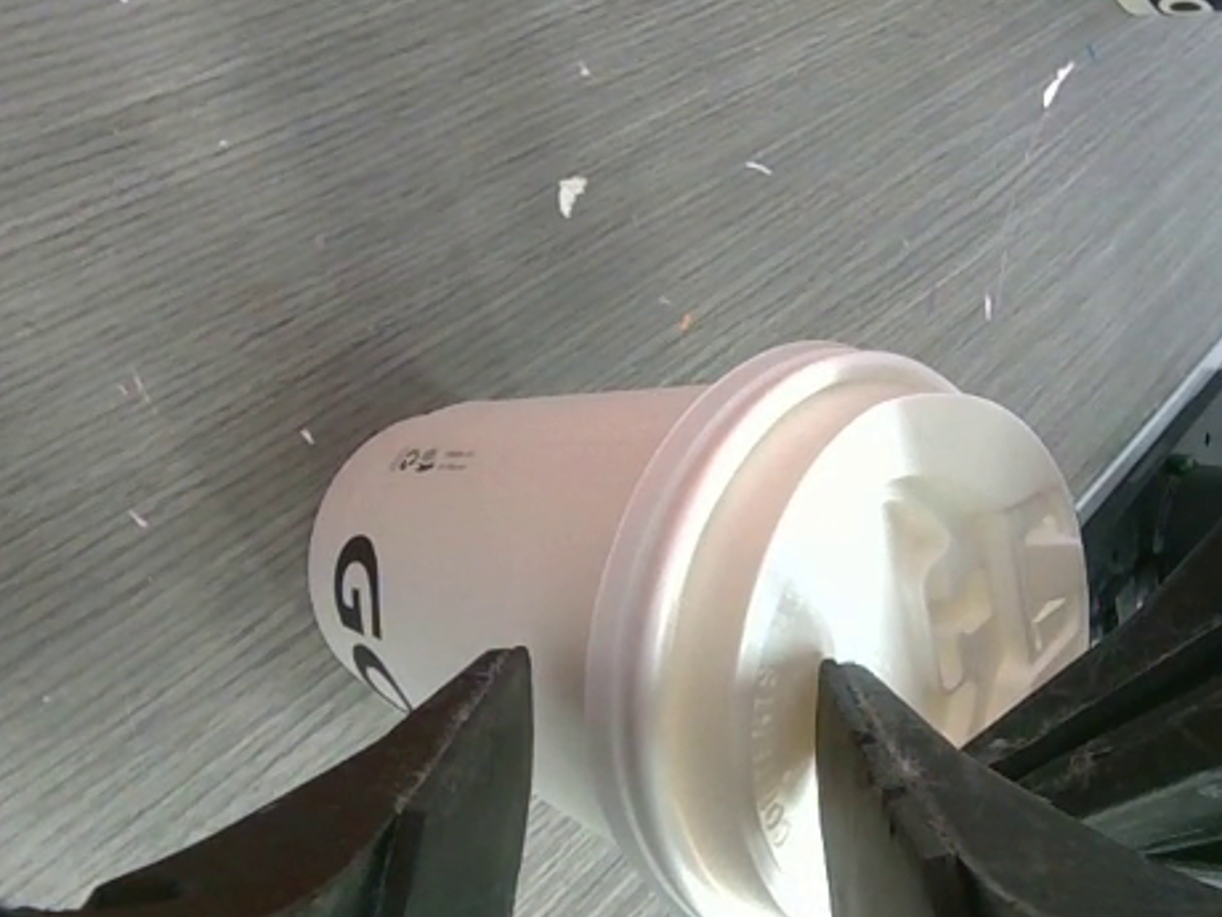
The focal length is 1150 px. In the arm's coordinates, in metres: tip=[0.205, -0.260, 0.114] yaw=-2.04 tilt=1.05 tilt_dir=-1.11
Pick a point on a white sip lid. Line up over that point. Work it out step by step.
White sip lid: at (848, 527)
Spot straight below the gripper: (668, 679)
Gap right in the picture ≈ 0.018 m
Gap up in the picture ≈ 0.020 m
Picture right, in the arm's axes = (cos(yaw), sin(yaw)) = (cos(-2.04), sin(-2.04)) = (-0.452, -0.892)
Picture up, in the arm's axes = (-sin(yaw), cos(yaw)) = (0.892, -0.452)
Move = gap right × picture right + gap up × picture up = 0.018 × (-0.452, -0.892) + 0.020 × (0.892, -0.452) = (0.010, -0.025) m
New position = tip + move = (0.205, -0.260) + (0.010, -0.025) = (0.215, -0.285) m
Length of the move = √(0.010² + (-0.025)²) = 0.027 m
Lined up before moving (within 0.02 m)? 0.027 ≥ 0.02, so no
